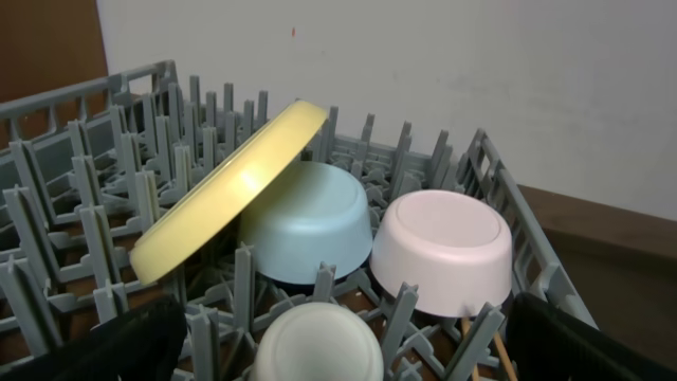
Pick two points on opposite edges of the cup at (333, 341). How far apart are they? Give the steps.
Physical size ≈ 5.3 cm
Endpoints: (261, 341), (377, 341)
Size in pixels = 377 − 261 = 116 px
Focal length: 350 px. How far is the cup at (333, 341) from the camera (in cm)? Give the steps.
Distance from the camera = focal length × physical size / size in pixels = 350 × 5.3 / 116 = 16.0 cm
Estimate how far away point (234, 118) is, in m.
0.49
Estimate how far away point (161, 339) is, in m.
0.09
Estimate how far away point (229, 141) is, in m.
0.47
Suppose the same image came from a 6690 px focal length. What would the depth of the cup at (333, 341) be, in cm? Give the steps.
Distance from the camera = focal length × physical size / size in pixels = 6690 × 5.3 / 116 = 305.7 cm
